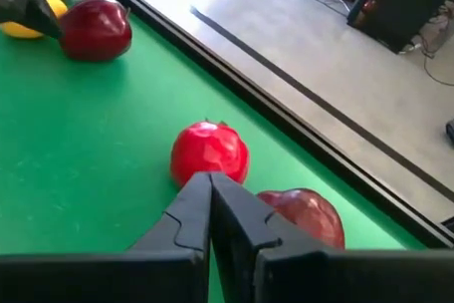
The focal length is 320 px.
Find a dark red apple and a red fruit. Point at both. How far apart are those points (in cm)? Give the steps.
Dark red apple: at (96, 38), depth ≈ 35.0 cm
Red fruit: at (209, 146), depth ≈ 26.4 cm
Difference in the image plane ≈ 16.2 cm
Depth difference = 35.0 − 26.4 = 8.6 cm
Straight-line distance = √(difference in the image plane² + depth difference²) = √(16.2² + 8.6²) = 18.3 cm
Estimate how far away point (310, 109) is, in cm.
180.9
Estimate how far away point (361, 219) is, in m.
0.327
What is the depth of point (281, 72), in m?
1.971
